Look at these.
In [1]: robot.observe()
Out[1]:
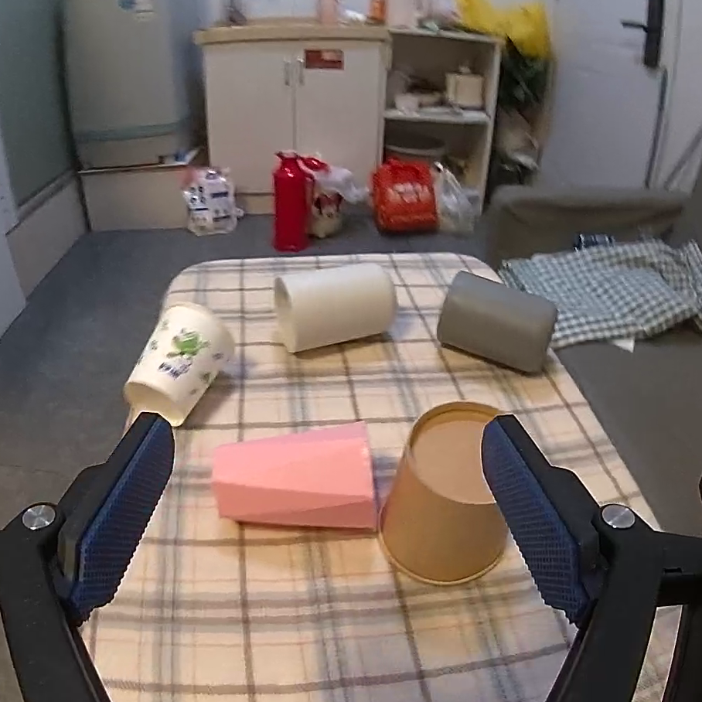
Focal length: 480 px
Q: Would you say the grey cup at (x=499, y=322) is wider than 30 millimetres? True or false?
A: True.
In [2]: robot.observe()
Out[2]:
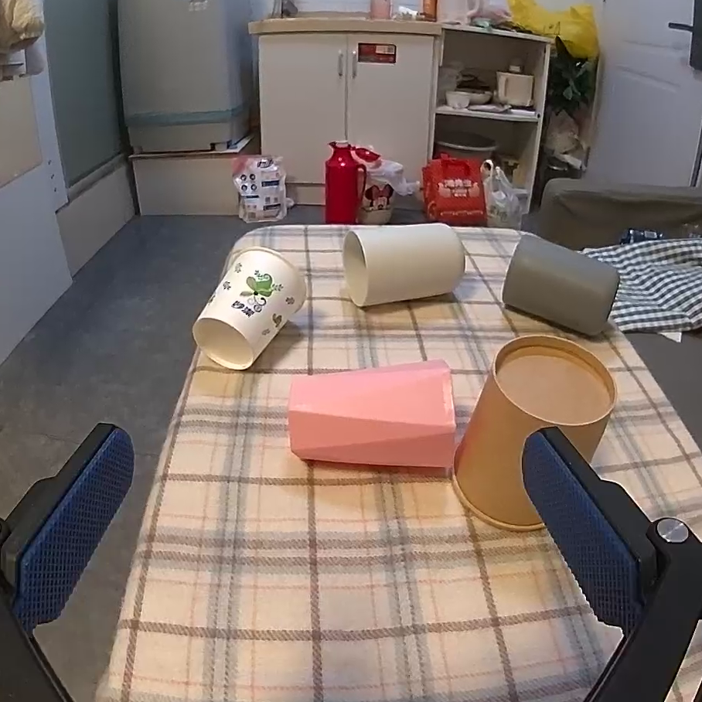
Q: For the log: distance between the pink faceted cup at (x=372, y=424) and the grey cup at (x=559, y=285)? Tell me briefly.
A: Around 240 millimetres.
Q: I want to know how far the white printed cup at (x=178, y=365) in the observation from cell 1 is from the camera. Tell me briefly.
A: Depth: 346 millimetres.
